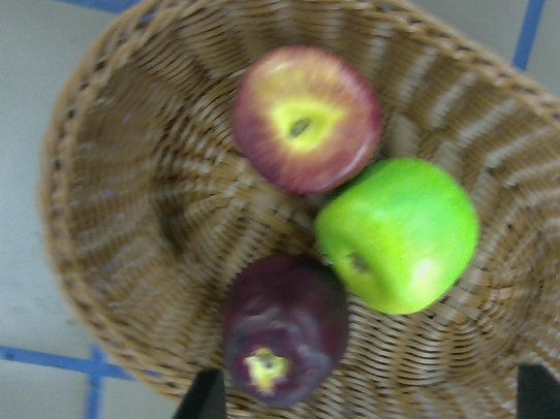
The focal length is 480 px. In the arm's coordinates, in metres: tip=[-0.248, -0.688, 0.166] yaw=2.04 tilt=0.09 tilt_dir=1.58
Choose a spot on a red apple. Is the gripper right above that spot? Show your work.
Red apple: at (306, 113)
Going straight down, the gripper lands at: (340, 286)
Gap right in the picture ≈ -0.016 m
Gap up in the picture ≈ 0.091 m
Picture right, in the arm's axes = (cos(yaw), sin(yaw)) = (cos(2.04), sin(2.04)) = (-0.452, 0.892)
Picture up, in the arm's axes = (-sin(yaw), cos(yaw)) = (-0.892, -0.452)
Move = gap right × picture right + gap up × picture up = -0.016 × (-0.452, 0.892) + 0.091 × (-0.892, -0.452) = (-0.074, -0.055) m
New position = tip + move = (-0.248, -0.688) + (-0.074, -0.055) = (-0.322, -0.743) m
Distance to move = √((-0.074)² + (-0.055)²) = 0.092 m
Lined up (within 0.02 m)? 0.092 ≥ 0.02, so no
